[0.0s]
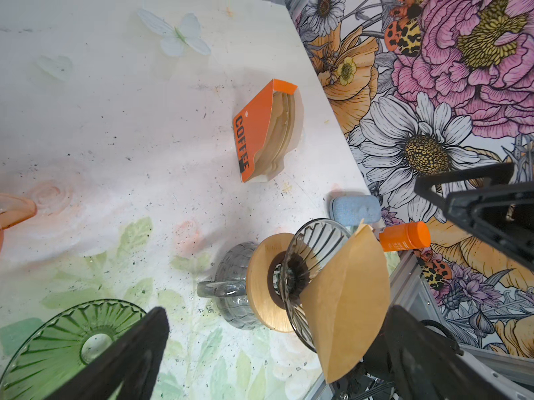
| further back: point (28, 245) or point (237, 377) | point (237, 377) |
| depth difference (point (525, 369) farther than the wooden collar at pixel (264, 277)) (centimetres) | 24.7 |
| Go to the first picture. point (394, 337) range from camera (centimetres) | 9.2 |
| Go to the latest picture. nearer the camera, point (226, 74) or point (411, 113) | point (226, 74) |
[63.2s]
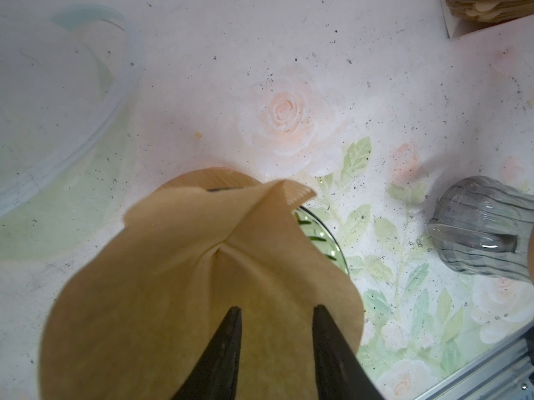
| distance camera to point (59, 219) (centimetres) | 21.3 |
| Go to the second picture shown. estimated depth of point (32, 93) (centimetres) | 19.8 |
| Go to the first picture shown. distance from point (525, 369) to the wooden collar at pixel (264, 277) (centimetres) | 69.6 |
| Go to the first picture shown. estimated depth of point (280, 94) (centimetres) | 33.0 |
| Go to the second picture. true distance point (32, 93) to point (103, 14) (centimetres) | 8.7 |
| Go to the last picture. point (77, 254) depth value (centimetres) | 21.8 |
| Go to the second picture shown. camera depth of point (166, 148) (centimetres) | 21.7 |
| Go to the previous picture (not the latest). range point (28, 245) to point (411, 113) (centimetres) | 68.4 |
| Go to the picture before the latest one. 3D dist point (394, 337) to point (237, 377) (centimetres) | 29.0 |
